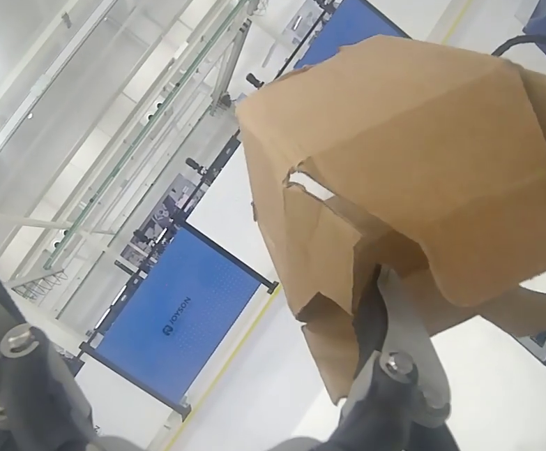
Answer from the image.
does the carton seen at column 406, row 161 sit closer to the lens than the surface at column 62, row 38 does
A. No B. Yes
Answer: B
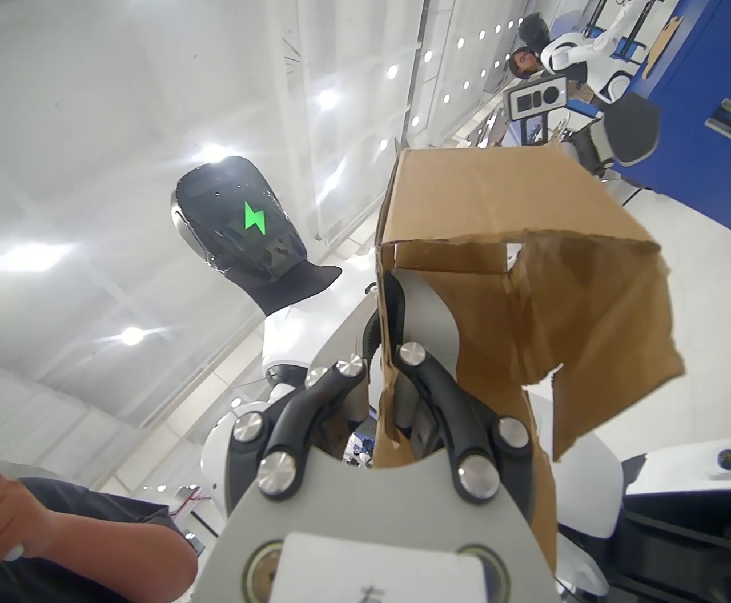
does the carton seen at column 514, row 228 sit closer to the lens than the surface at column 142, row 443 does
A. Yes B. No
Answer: A
